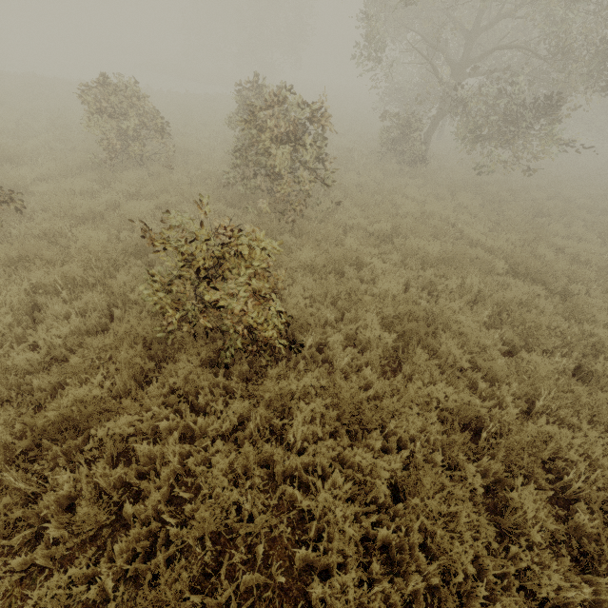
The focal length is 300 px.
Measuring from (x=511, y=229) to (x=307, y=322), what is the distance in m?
8.37

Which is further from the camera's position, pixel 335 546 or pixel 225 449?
pixel 225 449

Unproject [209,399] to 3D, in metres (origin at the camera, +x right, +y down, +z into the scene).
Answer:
(-1.23, 1.24, 3.99)

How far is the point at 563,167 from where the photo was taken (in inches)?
753

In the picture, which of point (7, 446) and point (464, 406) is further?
point (464, 406)

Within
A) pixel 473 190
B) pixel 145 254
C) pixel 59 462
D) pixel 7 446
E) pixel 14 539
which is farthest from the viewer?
pixel 473 190

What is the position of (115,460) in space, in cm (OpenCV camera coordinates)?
(-216, 180, 349)

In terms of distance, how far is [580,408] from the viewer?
4406mm

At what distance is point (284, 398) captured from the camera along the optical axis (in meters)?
3.83

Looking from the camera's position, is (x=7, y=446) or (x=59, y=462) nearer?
(x=59, y=462)

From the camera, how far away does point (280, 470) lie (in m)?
3.35

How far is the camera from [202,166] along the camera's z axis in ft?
33.8

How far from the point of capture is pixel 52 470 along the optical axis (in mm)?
3285

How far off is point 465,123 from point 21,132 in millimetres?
17322

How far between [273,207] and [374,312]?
4821mm

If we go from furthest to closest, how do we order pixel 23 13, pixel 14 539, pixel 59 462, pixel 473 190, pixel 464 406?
pixel 23 13 → pixel 473 190 → pixel 464 406 → pixel 59 462 → pixel 14 539

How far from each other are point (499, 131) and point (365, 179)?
5.13 metres

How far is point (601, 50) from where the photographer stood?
10347 millimetres

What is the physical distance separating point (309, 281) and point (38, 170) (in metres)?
8.50

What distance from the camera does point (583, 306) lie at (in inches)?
260

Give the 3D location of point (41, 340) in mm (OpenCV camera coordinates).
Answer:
(-3466, 476, 4016)

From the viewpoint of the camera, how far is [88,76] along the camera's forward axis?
2768 centimetres
